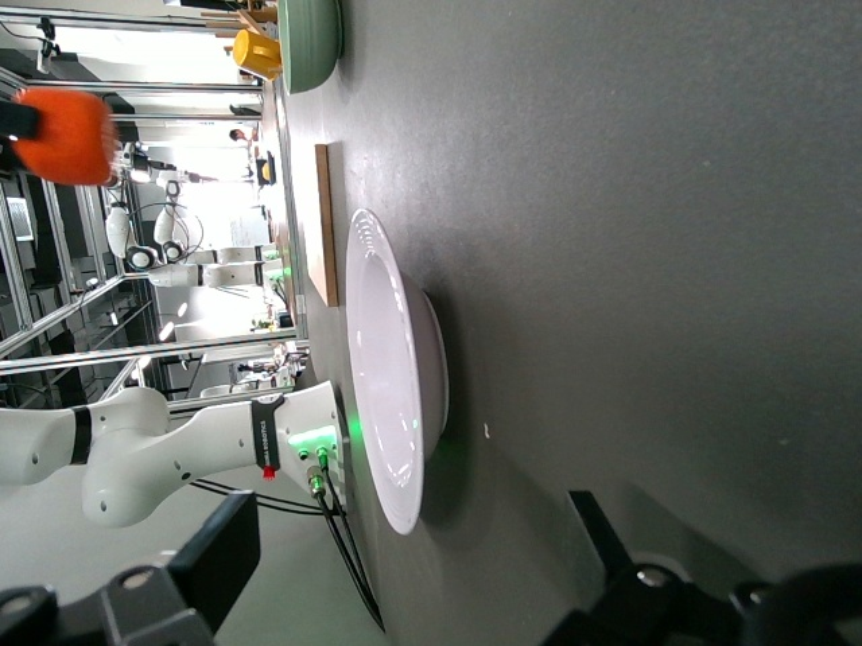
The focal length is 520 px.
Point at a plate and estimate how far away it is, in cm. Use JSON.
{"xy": [391, 392], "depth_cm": 41.1}
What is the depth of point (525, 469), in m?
0.231
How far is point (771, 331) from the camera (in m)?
0.112
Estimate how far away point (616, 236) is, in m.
0.157
